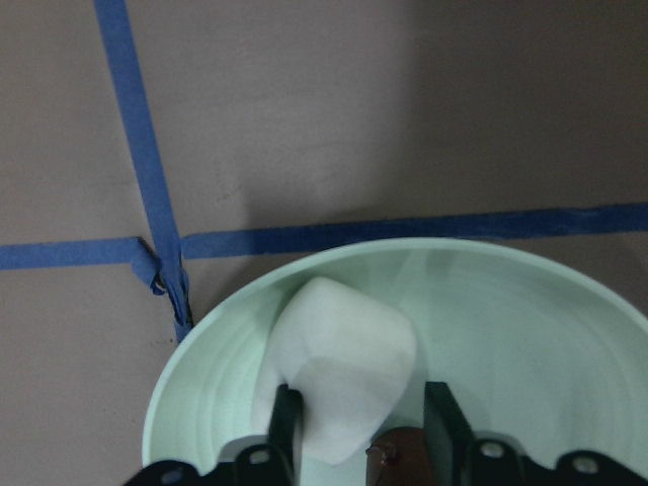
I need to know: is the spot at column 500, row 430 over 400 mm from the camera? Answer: no
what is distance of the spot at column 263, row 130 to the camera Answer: ~156 mm
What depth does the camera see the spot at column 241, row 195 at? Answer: ~164 mm
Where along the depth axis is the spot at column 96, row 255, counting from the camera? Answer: ~176 mm
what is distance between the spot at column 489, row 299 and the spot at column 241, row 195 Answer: ~94 mm
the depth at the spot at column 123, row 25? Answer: ~147 mm
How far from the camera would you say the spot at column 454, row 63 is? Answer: ~145 mm
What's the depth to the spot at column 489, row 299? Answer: ~164 mm
